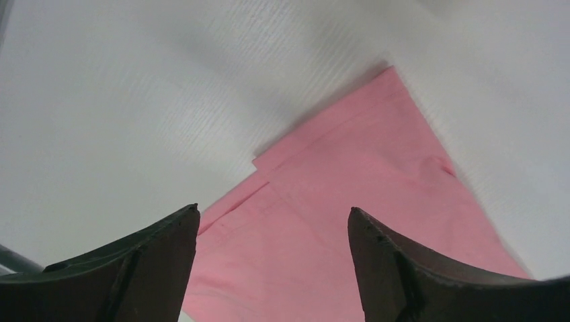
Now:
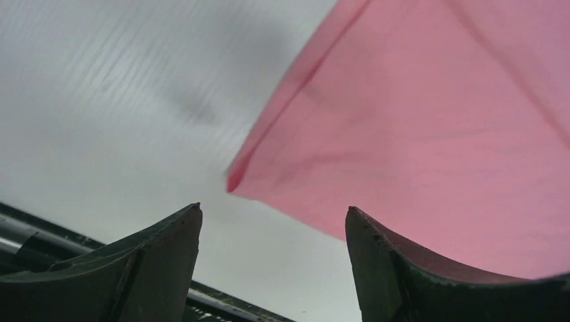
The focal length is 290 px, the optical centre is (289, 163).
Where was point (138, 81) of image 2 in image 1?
hidden
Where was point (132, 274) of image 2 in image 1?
on the gripper
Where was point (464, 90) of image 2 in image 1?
hidden
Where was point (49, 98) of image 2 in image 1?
hidden
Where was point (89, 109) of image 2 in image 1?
hidden
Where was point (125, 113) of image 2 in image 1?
hidden
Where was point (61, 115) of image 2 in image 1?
hidden
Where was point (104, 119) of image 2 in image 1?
hidden
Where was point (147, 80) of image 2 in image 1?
hidden
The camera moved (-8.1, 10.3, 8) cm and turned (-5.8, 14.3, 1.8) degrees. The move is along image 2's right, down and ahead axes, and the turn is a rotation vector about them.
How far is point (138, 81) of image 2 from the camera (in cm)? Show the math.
In image 1: hidden, so can't triangulate
Estimated depth ≈ 17.3 cm
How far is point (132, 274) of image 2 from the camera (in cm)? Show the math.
In image 1: it moves with the camera, so can't triangulate
Estimated depth ≈ 8.0 cm
